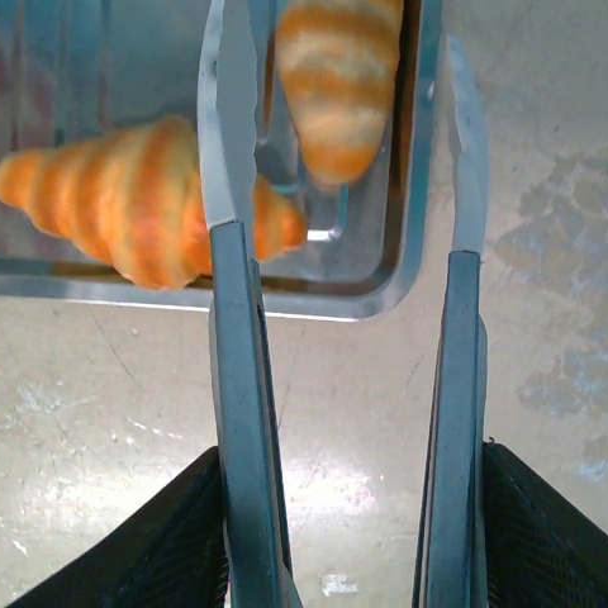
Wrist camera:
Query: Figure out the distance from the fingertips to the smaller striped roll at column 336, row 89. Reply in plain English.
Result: The smaller striped roll at column 336, row 89 is located 18.5 cm from the end effector's fingertips.
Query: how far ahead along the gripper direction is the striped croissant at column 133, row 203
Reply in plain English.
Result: Looking down the gripper's axis, the fingertips are behind the striped croissant at column 133, row 203 by 14.0 cm.
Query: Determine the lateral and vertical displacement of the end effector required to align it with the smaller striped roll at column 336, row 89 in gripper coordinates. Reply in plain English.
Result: To line the gripper up with the smaller striped roll at column 336, row 89 in its own frame, it should move 1.0 cm left and 5.4 cm up.
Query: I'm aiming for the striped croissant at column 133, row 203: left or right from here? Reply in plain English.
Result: From the hand's current position, the striped croissant at column 133, row 203 is to the left.
